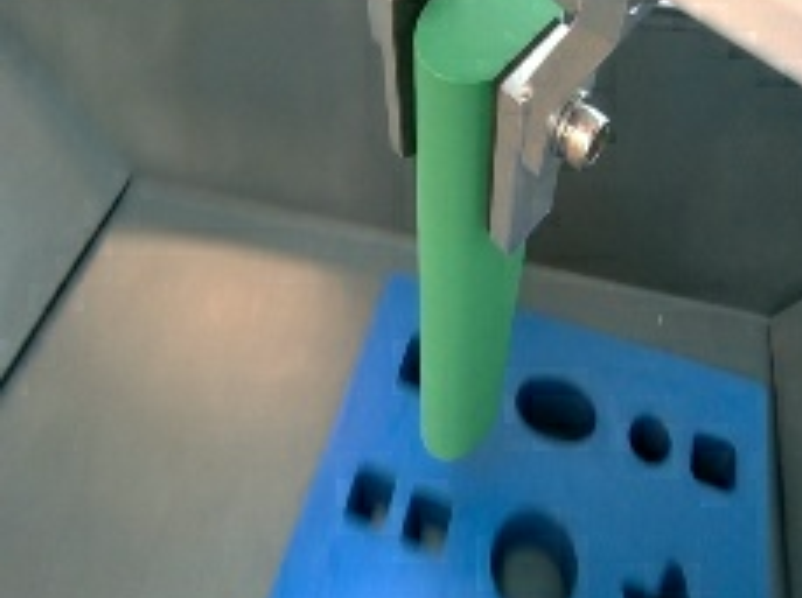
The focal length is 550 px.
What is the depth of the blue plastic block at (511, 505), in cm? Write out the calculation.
True size ~ 24.0 cm
Edge pixels: (306, 505), (772, 505)
Size in pixels = 772 - 306 = 466 px
Depth = focal length * true size / size in pixels = 550 * 24.0 / 466 = 28.3 cm
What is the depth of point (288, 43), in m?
0.384
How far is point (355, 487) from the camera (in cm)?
30.0
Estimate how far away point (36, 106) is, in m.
0.456
